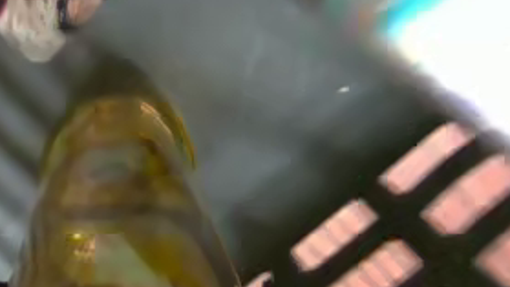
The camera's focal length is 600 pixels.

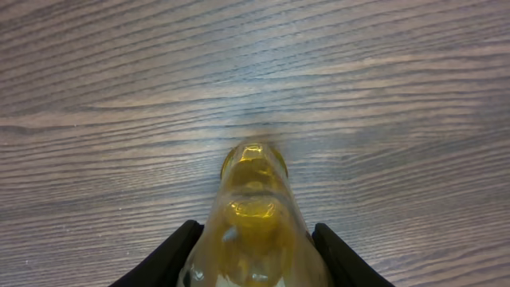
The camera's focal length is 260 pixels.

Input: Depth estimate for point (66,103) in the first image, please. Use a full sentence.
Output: The camera is separated from point (66,103) in the first image by 0.186 meters.
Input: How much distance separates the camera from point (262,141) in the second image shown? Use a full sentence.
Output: The depth of point (262,141) in the second image shown is 0.206 meters.
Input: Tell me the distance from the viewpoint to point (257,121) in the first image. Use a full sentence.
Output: Relative to the camera, point (257,121) in the first image sits at a depth of 0.204 meters.
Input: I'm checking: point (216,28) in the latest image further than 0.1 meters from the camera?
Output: Yes
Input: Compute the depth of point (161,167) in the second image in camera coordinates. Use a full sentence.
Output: The range from the camera to point (161,167) in the second image is 0.208 meters.
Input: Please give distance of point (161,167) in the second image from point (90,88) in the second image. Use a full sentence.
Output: The distance of point (161,167) in the second image from point (90,88) in the second image is about 0.084 meters.
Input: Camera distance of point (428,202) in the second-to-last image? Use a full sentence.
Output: Point (428,202) in the second-to-last image is at a depth of 0.179 meters.
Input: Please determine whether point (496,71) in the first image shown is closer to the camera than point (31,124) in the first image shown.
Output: Yes
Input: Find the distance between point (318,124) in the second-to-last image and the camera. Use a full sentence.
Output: The image puts point (318,124) in the second-to-last image at a depth of 0.208 meters.
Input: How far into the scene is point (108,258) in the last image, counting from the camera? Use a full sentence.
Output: Point (108,258) in the last image sits 0.212 meters from the camera.
